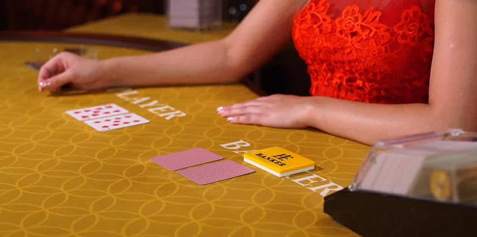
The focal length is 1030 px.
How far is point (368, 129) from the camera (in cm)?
147.7
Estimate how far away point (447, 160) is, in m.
1.121
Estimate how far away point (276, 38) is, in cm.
181.8
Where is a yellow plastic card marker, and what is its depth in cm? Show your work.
Location: (278, 161)
Endpoints: (243, 156), (314, 166)
Size in pixels = √((314 - 243)² + (166 - 156)²) = 72 px
Real size ≈ 9.6 cm
Depth = focal length × real size / size in pixels = 1030 × 9.6 / 72 = 137.3 cm
